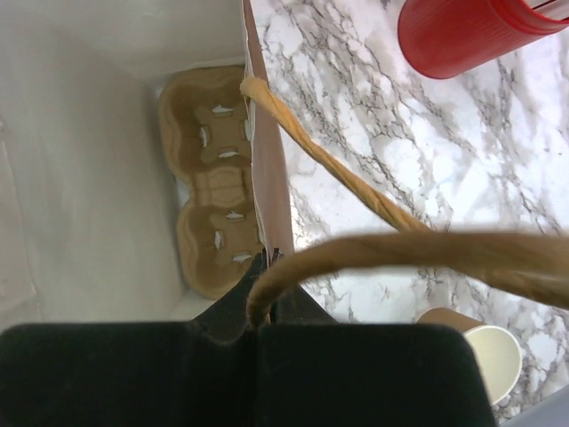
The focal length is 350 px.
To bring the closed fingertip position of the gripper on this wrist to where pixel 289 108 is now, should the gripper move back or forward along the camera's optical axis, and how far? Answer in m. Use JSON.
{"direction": "forward", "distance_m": 0.231}

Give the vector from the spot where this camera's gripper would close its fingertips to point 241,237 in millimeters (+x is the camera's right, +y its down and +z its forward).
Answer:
(-41, 3, 216)

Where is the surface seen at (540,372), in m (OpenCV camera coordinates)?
(0.350, 0.216, 0.475)

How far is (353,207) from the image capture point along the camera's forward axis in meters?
0.40

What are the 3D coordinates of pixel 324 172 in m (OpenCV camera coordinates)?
(0.042, -0.049, 0.394)

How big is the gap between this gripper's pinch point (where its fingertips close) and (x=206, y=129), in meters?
0.15

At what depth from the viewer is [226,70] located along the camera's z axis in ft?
0.78

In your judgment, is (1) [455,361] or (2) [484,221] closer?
(1) [455,361]

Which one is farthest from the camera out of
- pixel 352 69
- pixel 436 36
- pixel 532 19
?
pixel 352 69

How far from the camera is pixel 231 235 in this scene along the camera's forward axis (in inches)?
14.44

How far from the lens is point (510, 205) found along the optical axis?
44.0 centimetres

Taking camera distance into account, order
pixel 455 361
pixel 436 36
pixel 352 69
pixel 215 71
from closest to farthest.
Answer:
pixel 455 361 → pixel 215 71 → pixel 436 36 → pixel 352 69

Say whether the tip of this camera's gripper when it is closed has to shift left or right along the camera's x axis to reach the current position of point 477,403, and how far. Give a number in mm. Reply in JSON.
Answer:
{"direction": "right", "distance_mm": 22}

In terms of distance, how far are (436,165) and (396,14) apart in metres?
0.18

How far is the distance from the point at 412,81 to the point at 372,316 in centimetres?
28.1

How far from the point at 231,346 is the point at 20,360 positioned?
0.071 feet

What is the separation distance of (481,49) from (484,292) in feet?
0.96

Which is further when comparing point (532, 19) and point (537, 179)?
point (537, 179)

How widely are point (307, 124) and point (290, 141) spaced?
1.05 inches

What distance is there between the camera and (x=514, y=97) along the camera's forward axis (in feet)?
1.40

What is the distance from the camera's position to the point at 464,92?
413 mm

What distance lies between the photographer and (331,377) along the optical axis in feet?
0.10

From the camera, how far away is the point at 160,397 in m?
0.03

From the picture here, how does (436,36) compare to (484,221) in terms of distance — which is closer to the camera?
(436,36)

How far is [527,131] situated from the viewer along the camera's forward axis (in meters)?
0.43

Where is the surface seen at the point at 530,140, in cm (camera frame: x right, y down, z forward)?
(30.7, -9.5, 43.5)

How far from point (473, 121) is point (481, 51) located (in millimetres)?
115
